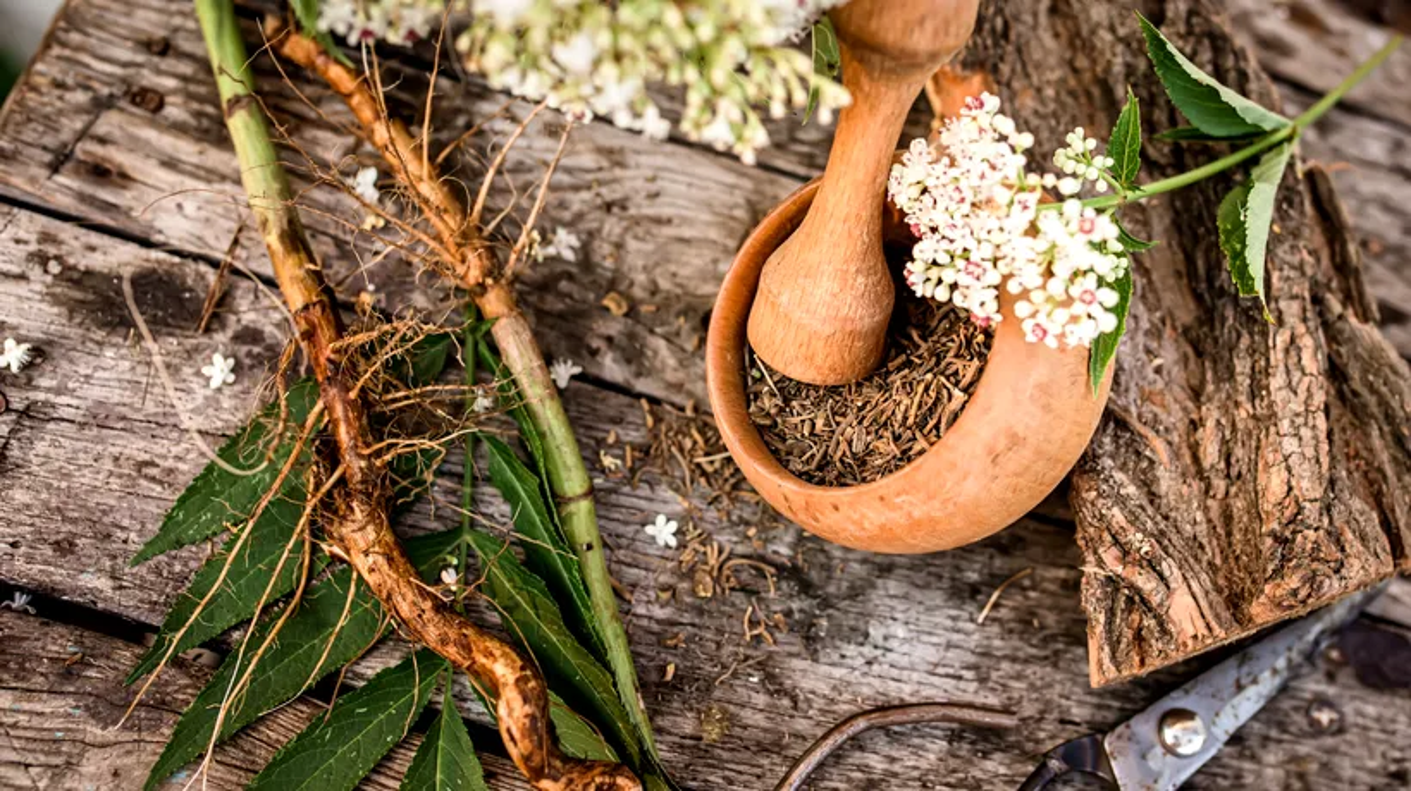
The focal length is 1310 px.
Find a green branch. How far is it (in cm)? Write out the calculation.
Location: (1250, 147)
Edge pixels: (1043, 208), (1401, 40)
Size in pixels = √((1401 − 1043)² + (208 − 40)²) = 395 px
True size ≈ 10.2 cm
Distance = focal length × true size / size in pixels = 1310 × 10.2 / 395 = 33.8 cm
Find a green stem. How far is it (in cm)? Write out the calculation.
Location: (573, 499)
Edge pixels: (511, 313), (653, 757)
Size in pixels = √((653 − 511)² + (757 − 313)²) = 466 px
True size ≈ 13.8 cm
Distance = focal length × true size / size in pixels = 1310 × 13.8 / 466 = 38.8 cm
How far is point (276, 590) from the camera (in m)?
0.373
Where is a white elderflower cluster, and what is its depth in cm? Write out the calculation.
Location: (1009, 229)
Edge pixels: (916, 140), (1112, 329)
Size in pixels = √((1112 − 916)² + (329 − 140)²) = 272 px
True size ≈ 6.6 cm
Distance = focal length × true size / size in pixels = 1310 × 6.6 / 272 = 31.8 cm
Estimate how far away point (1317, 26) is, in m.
0.501
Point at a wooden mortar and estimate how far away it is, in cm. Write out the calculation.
Location: (943, 478)
Edge pixels: (706, 368), (1067, 472)
Size in pixels = √((1067 − 706)² + (472 − 368)²) = 376 px
True size ≈ 9.5 cm
Distance = focal length × true size / size in pixels = 1310 × 9.5 / 376 = 33.1 cm
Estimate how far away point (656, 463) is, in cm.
41.8
